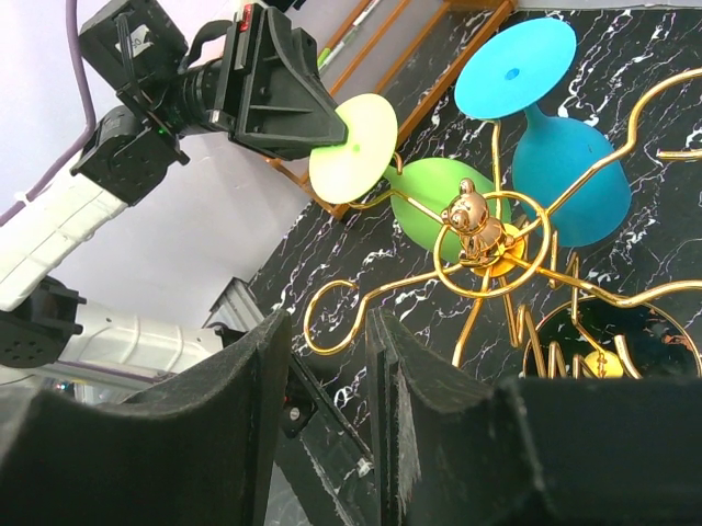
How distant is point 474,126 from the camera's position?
0.689m

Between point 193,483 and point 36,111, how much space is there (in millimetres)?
786

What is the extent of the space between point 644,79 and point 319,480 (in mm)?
677

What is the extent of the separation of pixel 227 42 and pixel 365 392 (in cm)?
46.4

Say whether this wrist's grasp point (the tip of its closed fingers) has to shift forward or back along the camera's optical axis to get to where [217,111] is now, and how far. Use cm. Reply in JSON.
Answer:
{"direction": "forward", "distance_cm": 15.5}

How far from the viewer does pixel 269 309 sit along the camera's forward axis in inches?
32.70

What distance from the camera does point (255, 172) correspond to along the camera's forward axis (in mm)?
859

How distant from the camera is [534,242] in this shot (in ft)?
1.771

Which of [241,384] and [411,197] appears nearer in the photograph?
[241,384]

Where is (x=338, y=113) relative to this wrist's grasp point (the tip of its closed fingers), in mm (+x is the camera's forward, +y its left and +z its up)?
(147, 1, 123)

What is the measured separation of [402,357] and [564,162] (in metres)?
0.263

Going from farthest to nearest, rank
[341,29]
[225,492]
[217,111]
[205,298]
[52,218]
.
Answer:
[205,298]
[341,29]
[52,218]
[217,111]
[225,492]

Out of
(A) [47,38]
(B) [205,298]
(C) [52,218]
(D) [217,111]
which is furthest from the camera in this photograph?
(B) [205,298]

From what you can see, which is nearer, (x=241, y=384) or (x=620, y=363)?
(x=241, y=384)

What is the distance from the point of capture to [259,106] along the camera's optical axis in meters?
0.311

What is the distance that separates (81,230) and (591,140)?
0.444 m

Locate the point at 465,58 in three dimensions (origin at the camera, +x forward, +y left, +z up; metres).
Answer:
(0.751, -0.199, 0.366)

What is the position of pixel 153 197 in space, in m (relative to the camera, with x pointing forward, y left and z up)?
(0.785, 0.363, 0.127)

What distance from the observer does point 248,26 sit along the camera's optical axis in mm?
311

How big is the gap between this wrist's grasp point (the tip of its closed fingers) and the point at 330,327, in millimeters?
563

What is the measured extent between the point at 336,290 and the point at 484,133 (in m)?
0.347

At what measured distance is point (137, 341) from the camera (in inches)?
20.85

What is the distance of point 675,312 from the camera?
1.366ft

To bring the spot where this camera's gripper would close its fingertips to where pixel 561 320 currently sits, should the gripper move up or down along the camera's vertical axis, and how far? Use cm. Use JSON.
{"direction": "down", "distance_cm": 4.1}

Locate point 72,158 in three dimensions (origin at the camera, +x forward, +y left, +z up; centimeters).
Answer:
(39.9, 26.0, 10.2)

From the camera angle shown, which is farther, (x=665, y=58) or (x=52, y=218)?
(x=665, y=58)

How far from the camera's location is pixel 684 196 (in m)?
0.454
